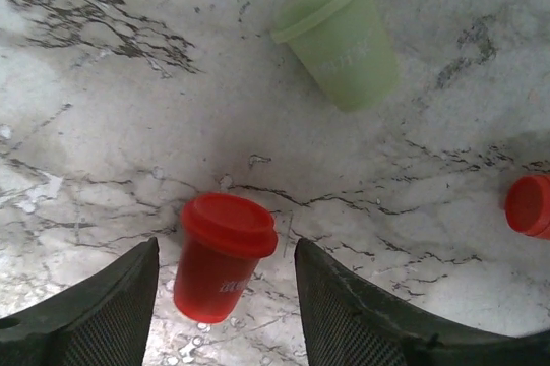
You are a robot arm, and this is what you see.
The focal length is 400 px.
- Which side of the frame, right or left, would you cut away to lose the green capsule @ column 338, row 34 while keeping the red capsule @ column 221, row 262?
- right
- A speaker who always confuses left and right asks for 'the left one' of the red capsule @ column 221, row 262 and the green capsule @ column 338, row 34 in this picture. Which do they actually want, the red capsule @ column 221, row 262 or the green capsule @ column 338, row 34?
- the green capsule
